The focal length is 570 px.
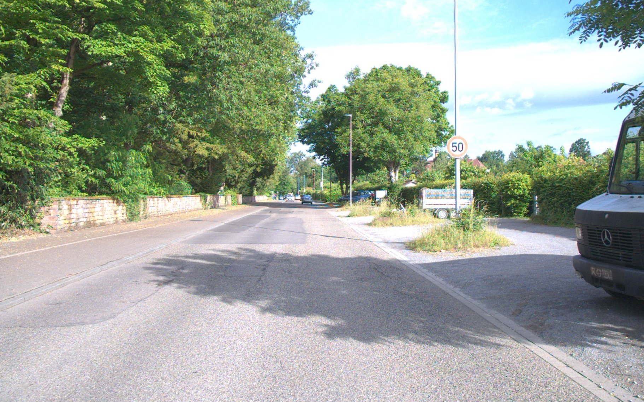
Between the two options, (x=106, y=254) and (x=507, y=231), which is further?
(x=507, y=231)

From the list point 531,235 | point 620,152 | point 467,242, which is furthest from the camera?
point 531,235

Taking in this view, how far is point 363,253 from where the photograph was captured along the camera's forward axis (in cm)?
1353

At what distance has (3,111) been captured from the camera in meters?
12.0

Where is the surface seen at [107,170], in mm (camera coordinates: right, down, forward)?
(-10847, -1456, 29116)

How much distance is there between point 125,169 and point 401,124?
32679 mm

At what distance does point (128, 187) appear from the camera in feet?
85.7

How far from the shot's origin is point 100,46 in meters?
18.3

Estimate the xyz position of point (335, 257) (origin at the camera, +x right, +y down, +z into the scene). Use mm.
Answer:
(298, 1171, 12415)

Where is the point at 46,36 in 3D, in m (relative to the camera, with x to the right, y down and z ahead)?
(-7.40, -4.22, 15.44)

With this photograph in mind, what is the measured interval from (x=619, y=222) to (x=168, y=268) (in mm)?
7194

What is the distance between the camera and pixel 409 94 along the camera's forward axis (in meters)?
55.5

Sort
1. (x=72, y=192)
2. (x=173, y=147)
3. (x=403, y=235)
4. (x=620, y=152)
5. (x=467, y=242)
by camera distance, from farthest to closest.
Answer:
(x=173, y=147) > (x=72, y=192) > (x=403, y=235) > (x=467, y=242) > (x=620, y=152)

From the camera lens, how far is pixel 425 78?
63784 millimetres

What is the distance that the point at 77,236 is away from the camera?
1567 centimetres

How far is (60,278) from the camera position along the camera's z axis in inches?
341

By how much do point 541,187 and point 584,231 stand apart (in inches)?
615

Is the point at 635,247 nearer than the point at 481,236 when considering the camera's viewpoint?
Yes

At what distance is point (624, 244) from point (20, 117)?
1554 centimetres

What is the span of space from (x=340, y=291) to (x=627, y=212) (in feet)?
12.2

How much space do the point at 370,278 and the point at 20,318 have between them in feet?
16.8

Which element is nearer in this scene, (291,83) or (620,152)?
(620,152)

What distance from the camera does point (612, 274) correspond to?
6.68 meters
